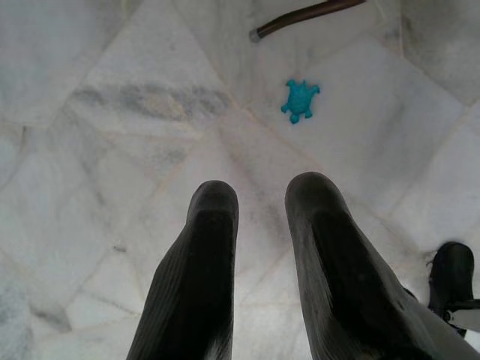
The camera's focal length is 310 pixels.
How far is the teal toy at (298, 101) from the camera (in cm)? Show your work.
Physical size ≈ 9.3 cm
Edge pixels: (291, 122), (305, 81)
Apparent size = √((305 - 291)² + (122 - 81)²) = 43 px
Depth = focal length · physical size / apparent size = 310 · 9.3 / 43 = 67.0 cm
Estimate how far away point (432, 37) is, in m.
0.64
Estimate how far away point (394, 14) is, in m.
0.65
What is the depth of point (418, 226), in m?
0.63
